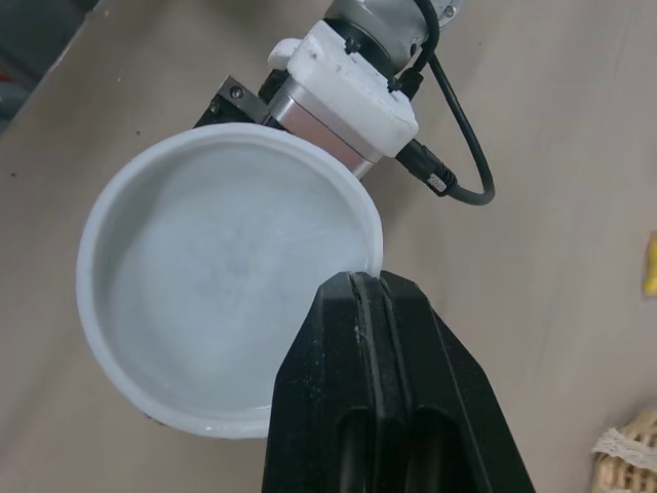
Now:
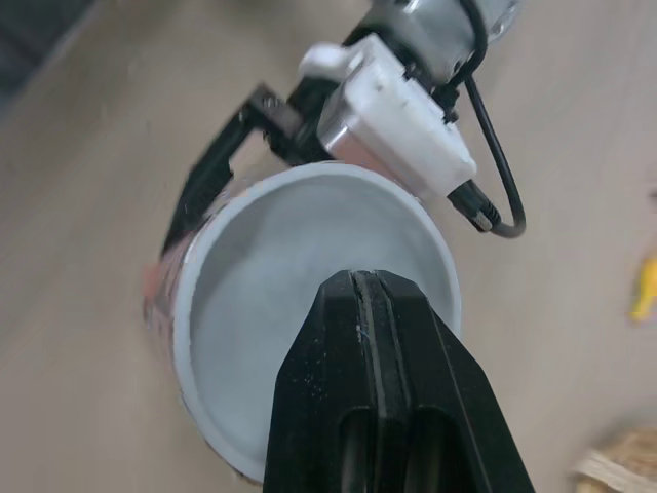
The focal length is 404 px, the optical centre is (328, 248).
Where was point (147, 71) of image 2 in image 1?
[138, 80]
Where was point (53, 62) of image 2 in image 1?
[54, 78]
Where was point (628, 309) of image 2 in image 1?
[638, 283]
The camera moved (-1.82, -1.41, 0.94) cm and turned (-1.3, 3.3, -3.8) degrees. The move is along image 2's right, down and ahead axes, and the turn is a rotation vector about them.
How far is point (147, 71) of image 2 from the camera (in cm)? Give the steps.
In image 1: (138, 80)
Lens distortion: small
Without the rotation = (138, 80) rotated by (1.3, -3.3, 3.8) degrees = (119, 51)
Parallax in x = 119 - 147 = -28 px
Pixels from centre = 119 - 328 = -209 px
Depth = (focal length * move right - pixels from centre * move ahead) / parallax = (404 * (-1.82) - (-209) * 0.94) / (-28) = (-735.28 - (-196.46)) / (-28) = -538.82 / (-28) = 19.2 cm
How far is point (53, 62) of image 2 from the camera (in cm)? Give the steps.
In image 1: (54, 78)
Lens distortion: small
Without the rotation = (54, 78) rotated by (1.3, -3.3, 3.8) degrees = (28, 40)
Parallax in x = 28 - 53 = -25 px
Pixels from centre = 28 - 328 = -300 px
Depth = (focal length * move right - pixels from centre * move ahead) / parallax = (404 * (-1.82) - (-300) * 0.94) / (-25) = (-735.28 - (-282)) / (-25) = -453.28 / (-25) = 18.1 cm
